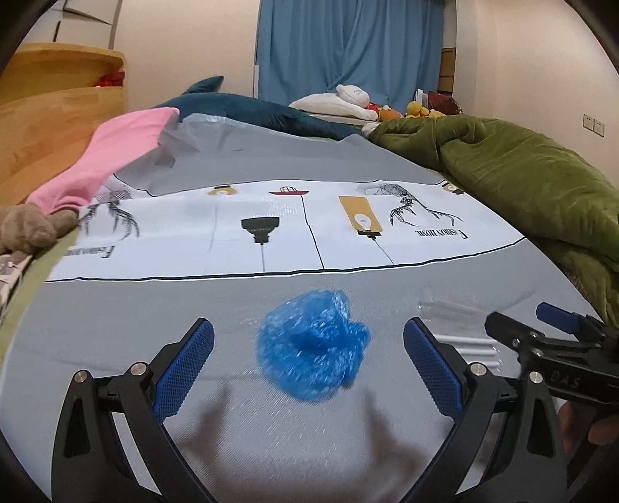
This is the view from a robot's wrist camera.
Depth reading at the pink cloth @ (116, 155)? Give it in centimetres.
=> About 43.8 centimeters
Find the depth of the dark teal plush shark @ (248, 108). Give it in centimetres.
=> About 81.9 centimeters
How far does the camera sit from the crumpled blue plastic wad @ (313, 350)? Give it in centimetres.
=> About 15.7 centimeters
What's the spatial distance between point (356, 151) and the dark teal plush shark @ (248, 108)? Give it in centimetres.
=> About 47.0 centimeters
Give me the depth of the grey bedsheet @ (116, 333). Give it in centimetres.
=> About 15.9 centimeters
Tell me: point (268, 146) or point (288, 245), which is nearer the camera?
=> Point (288, 245)
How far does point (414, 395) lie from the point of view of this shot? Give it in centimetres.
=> About 14.8 centimeters
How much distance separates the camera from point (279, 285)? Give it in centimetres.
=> About 23.9 centimeters
